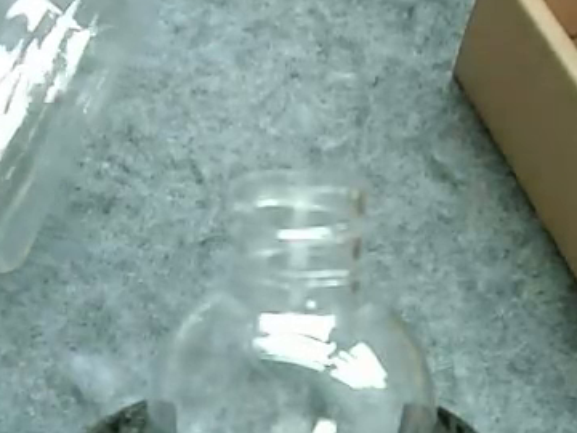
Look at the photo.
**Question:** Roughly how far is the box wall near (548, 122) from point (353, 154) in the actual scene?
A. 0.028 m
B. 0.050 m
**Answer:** B

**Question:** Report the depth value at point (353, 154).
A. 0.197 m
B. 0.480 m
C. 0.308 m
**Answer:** A

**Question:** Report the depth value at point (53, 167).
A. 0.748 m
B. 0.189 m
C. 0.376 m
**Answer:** B

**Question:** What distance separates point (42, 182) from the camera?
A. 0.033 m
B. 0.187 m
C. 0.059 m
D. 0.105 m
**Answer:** B

